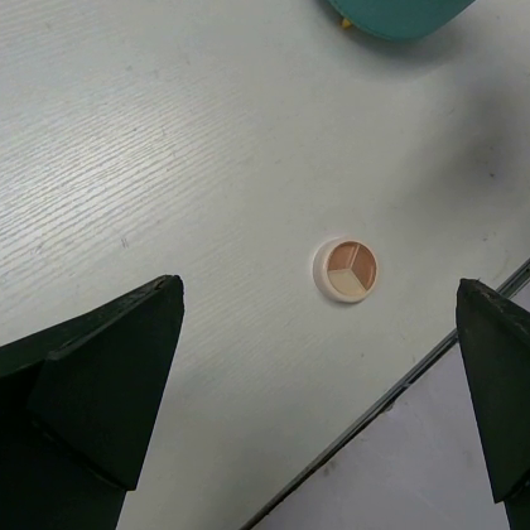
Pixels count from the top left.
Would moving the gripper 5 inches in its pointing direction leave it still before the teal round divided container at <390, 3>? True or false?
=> True.
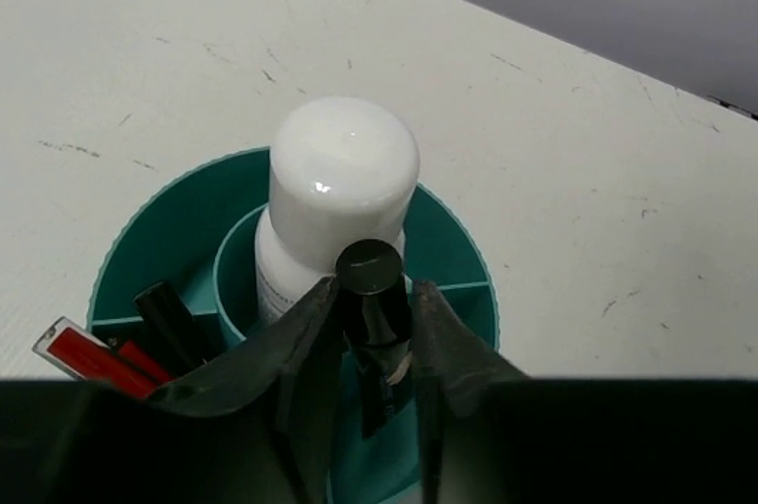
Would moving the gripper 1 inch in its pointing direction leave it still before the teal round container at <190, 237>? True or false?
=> True.
